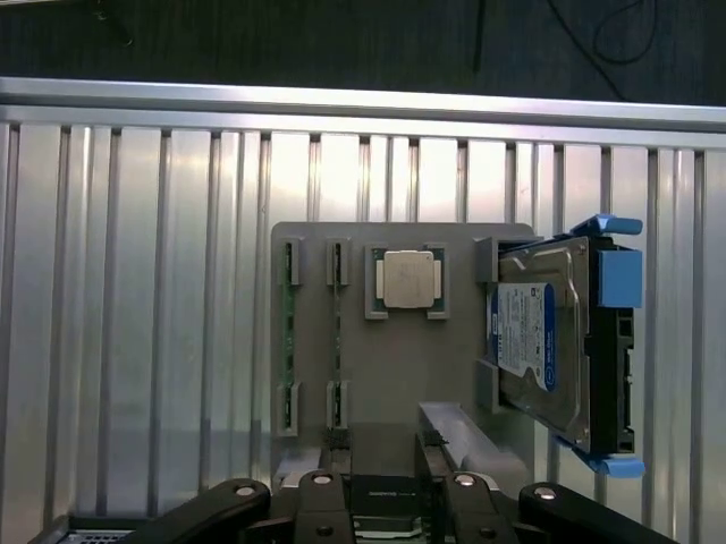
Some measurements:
Q1. How far is the spot at (355, 159) to the gray tray at (397, 373), in inches? Roughly is fine.
A1. 7

Q2. Find the depth of the gray tray at (397, 373). Answer in inches. Roughly is fine.
A2. 14

Q3. Which of these two is further from the camera: the spot at (145, 212), the spot at (540, 31)?
A3. spot at (540, 31)

